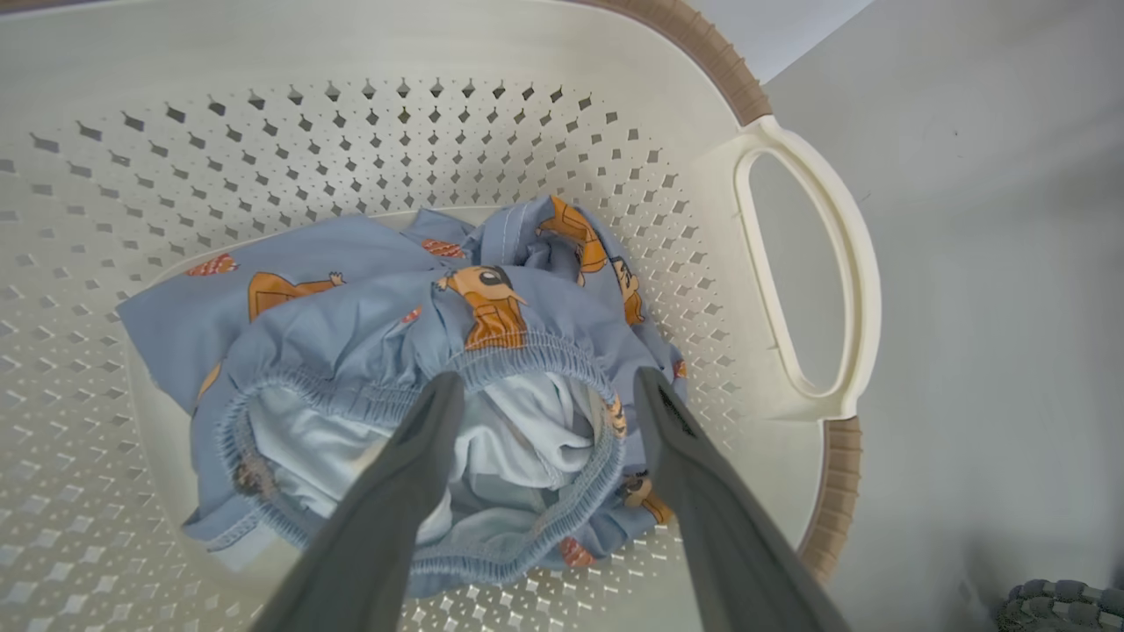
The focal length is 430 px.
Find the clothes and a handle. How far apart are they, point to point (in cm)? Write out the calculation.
Clothes: at (368, 326), depth ≈ 16.6 cm
Handle: at (817, 262), depth ≈ 34.4 cm
Difference across the image ≈ 28.4 cm
Depth difference = 34.4 - 16.6 = 17.8 cm
Distance = sqrt(difference across the image^2 + depth difference^2) = sqrt(28.4^2 + 17.8^2) = 33.5 cm
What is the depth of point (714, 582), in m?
0.066
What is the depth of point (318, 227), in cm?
19.0
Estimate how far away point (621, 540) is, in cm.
18.1
